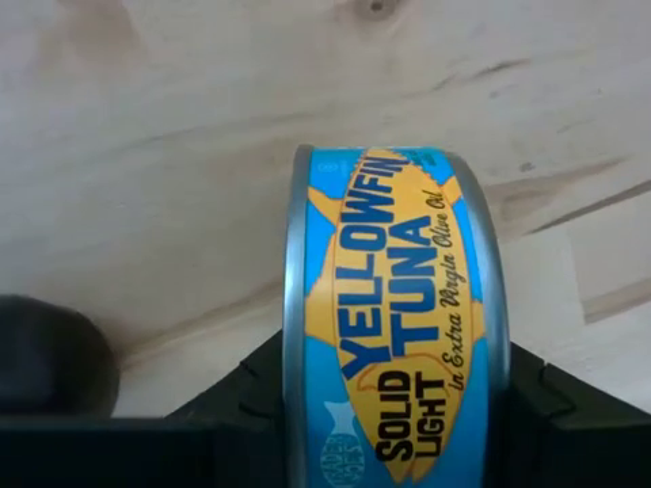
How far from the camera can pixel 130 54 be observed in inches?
4.85

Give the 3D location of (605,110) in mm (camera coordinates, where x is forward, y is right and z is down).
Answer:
(138, 91, -43)

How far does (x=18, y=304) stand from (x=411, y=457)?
0.110 metres

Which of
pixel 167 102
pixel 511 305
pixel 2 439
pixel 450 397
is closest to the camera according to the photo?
pixel 2 439

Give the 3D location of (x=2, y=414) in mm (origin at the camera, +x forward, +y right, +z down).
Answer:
(102, -74, 39)

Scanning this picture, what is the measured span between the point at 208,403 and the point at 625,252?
156 millimetres

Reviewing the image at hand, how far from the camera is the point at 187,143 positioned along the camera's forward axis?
131mm

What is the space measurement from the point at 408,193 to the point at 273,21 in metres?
0.079

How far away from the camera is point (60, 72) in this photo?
0.404 ft

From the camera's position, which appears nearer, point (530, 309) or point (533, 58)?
point (533, 58)

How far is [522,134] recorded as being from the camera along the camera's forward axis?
5.44 inches

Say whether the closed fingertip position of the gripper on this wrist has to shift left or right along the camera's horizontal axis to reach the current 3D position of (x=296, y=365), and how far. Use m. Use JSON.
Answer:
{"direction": "left", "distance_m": 0.018}

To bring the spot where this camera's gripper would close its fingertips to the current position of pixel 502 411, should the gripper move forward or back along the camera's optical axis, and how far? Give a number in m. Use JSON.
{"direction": "back", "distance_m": 0.042}

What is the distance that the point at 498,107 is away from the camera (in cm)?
13.5

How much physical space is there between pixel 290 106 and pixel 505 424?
101 mm

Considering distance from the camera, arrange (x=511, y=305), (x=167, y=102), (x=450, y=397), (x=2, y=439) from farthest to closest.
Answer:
(x=511, y=305) > (x=167, y=102) > (x=450, y=397) > (x=2, y=439)

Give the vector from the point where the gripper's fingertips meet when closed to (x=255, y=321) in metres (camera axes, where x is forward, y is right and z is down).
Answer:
(0.040, -0.037, 0.006)

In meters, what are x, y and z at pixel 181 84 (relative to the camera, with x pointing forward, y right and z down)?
(0.126, -0.041, -0.045)

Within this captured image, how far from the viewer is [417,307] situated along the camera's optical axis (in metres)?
0.064

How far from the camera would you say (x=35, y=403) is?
0.106 metres

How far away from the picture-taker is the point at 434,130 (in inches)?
5.34

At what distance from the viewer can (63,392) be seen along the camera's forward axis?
0.365 ft

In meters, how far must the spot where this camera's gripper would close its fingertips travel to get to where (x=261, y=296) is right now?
0.051

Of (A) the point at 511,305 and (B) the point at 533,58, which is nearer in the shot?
(B) the point at 533,58
